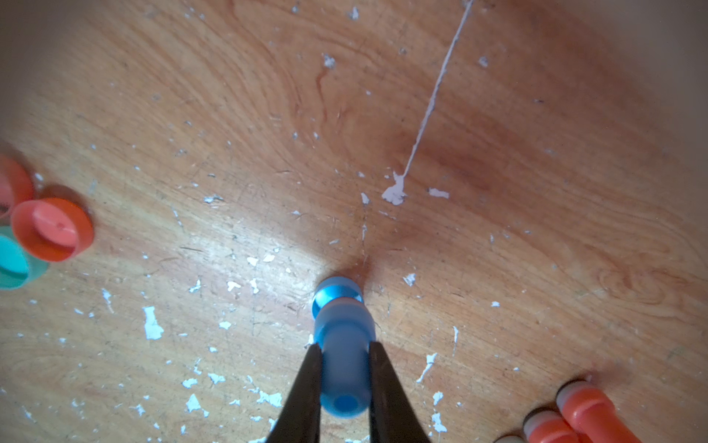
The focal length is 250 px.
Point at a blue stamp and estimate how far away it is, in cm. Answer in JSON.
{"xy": [343, 368], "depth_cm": 8.2}
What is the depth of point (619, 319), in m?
0.141
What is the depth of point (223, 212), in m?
0.115
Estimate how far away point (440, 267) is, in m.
0.127
